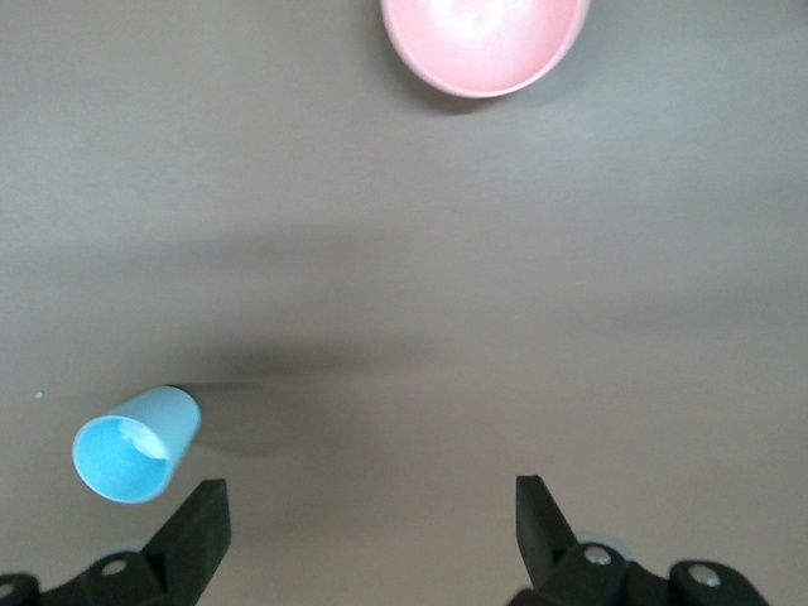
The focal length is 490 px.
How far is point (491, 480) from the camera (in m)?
0.472
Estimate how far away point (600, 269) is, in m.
0.417
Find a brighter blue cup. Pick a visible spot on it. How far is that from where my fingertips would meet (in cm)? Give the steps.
Where the fingertips would meet: at (374, 482), depth: about 16.4 cm
Brighter blue cup: at (130, 448), depth: about 41.6 cm
Ahead = object depth - fingertip depth = 41.6 - 16.4 = 25.2 cm
Right of the fingertips: about -22.7 cm
Down from the fingertips: about 6.4 cm
Total distance = sqrt(ahead^2 + right^2 + down^2) = sqrt(25.2^2 + (-22.7)^2 + 6.4^2) = 34.5 cm
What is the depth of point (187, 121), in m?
0.392
